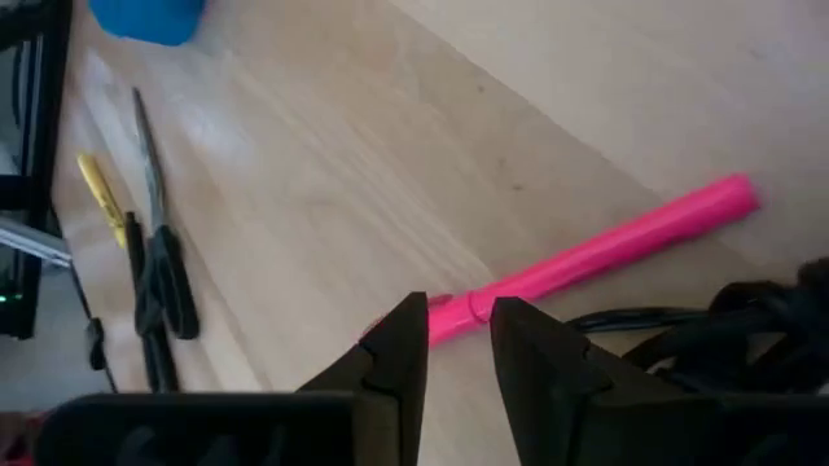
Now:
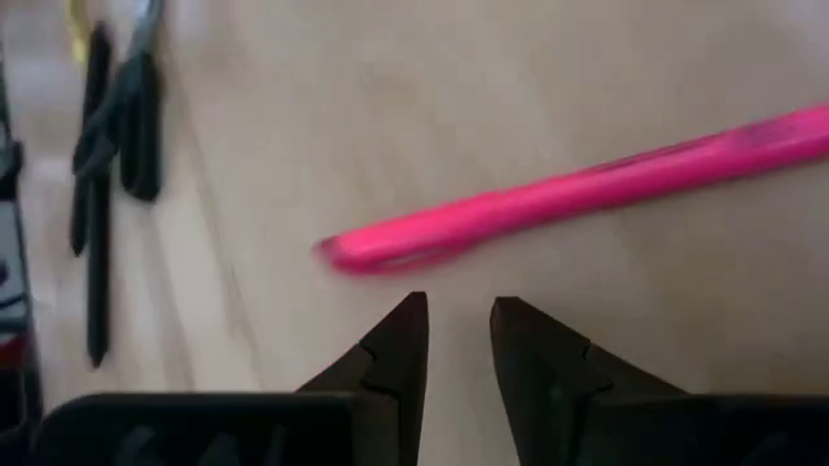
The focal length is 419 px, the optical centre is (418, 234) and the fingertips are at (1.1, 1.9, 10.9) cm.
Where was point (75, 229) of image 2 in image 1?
[150, 373]
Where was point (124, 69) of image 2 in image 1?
[152, 241]
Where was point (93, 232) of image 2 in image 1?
[164, 373]
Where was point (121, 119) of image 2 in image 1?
[159, 280]
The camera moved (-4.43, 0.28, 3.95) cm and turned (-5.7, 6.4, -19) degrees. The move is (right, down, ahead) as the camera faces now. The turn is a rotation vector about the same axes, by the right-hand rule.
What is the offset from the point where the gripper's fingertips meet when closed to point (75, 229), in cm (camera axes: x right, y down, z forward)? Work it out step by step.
Same point in image 1: (150, 373)
Lens distortion: small
Corrected for the turn = (150, 373) rotated by (5.7, -6.4, 19) degrees = (58, 231)
Shift in x = 58 - 75 = -17 px
Pixels from centre = 58 - 418 = -360 px
Depth = (focal length * move right - pixels from centre * move ahead) / shift = (419 * (-4.43) - (-360) * 3.95) / (-17) = (-1856.17 - (-1422)) / (-17) = -434.17 / (-17) = 25.5 cm
Right of the camera ~ -21.2 cm
Down from the camera ~ -0.3 cm
Offset = (right, down, depth) - fingertips = (-21.2, -0.3, 25.5) - (1.1, 1.9, 10.9) = (-22.3, -2.2, 14.6) cm
Between the fingers? no
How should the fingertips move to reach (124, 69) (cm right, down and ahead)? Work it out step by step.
Same point in image 1: (152, 241)
Lens distortion: small
Corrected for the turn = (152, 241) rotated by (5.7, -6.4, 19) degrees = (98, 95)
Shift in x = 98 - 124 = -26 px
Pixels from centre = 98 - 418 = -320 px
Depth = (focal length * move right - pixels from centre * move ahead) / shift = (419 * (-4.43) - (-320) * 3.95) / (-26) = (-1856.17 - (-1264)) / (-26) = -592.17 / (-26) = 22.8 cm
Right of the camera ~ -16.2 cm
Down from the camera ~ -9.2 cm
Offset = (right, down, depth) - fingertips = (-16.2, -9.2, 22.8) - (1.1, 1.9, 10.9) = (-17.3, -11.1, 11.9) cm
Between the fingers? no
